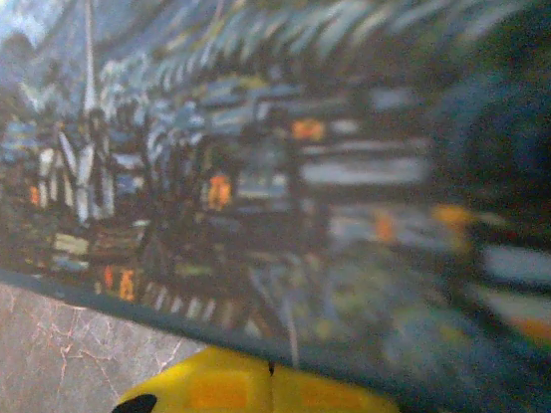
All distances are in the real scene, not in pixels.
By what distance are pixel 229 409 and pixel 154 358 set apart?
0.11m

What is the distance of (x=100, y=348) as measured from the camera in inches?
7.22

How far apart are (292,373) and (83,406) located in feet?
0.57

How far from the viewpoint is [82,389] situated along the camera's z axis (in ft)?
0.64

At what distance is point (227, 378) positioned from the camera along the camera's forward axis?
0.07 meters

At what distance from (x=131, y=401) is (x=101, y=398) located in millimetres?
148

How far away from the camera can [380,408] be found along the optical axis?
0.198 ft

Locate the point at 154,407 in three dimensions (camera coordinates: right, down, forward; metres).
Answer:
(-0.019, 0.031, 0.060)

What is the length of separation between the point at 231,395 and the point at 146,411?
0.02 m

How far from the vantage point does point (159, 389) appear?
0.07 m

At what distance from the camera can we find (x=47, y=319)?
0.21 m

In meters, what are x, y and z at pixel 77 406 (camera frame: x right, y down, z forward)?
(-0.101, 0.102, 0.197)

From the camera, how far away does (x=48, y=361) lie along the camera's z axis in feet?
0.70

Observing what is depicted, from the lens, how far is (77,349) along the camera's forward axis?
0.643ft

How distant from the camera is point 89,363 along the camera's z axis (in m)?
0.19

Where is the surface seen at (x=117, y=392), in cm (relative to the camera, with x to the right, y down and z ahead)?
(-7.2, 8.5, 17.6)

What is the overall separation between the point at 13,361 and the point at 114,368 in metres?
0.12
